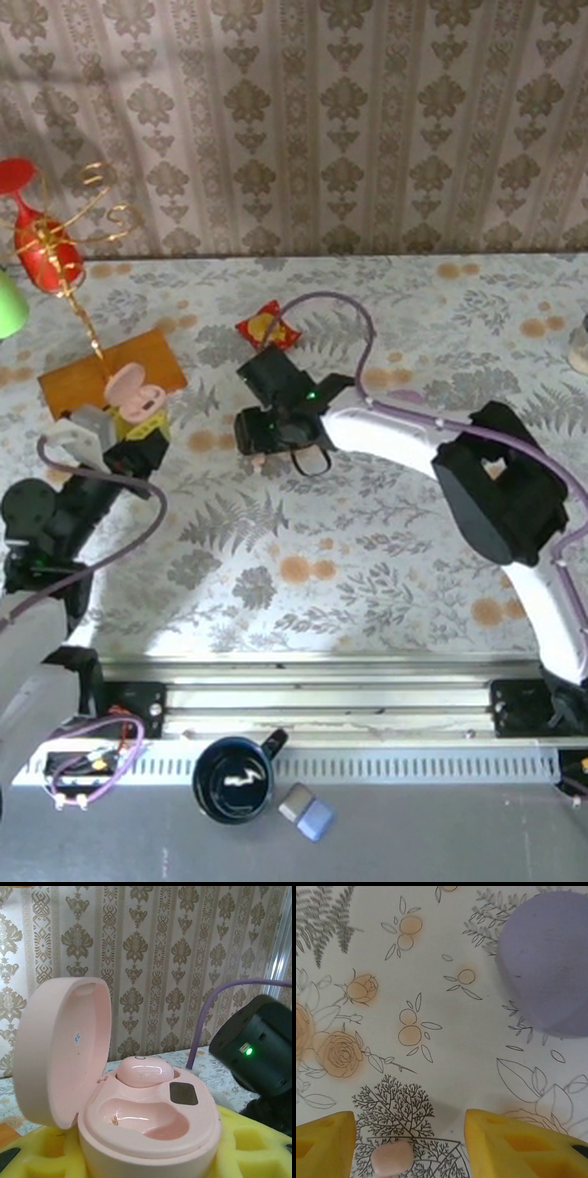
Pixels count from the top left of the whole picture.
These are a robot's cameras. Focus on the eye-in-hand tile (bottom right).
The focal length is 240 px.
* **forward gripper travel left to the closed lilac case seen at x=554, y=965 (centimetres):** 2.1
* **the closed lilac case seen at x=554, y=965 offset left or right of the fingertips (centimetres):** right 5.4
